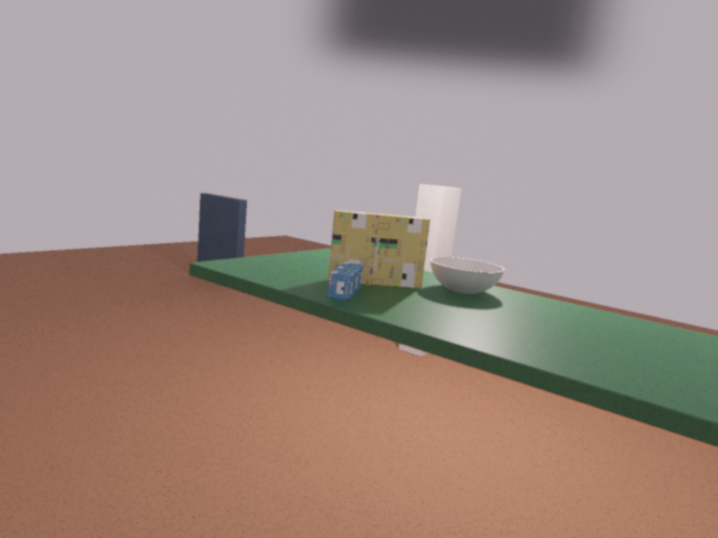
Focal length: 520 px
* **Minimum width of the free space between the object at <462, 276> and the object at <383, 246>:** 18 millimetres
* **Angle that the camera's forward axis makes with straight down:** 79°
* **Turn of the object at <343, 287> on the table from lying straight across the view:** 79°
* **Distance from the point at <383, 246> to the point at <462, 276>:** 183 millimetres
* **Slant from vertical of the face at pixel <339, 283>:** 0°
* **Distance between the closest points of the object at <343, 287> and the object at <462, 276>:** 167 millimetres
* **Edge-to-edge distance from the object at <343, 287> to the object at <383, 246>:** 8 millimetres
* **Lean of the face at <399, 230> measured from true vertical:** 0°
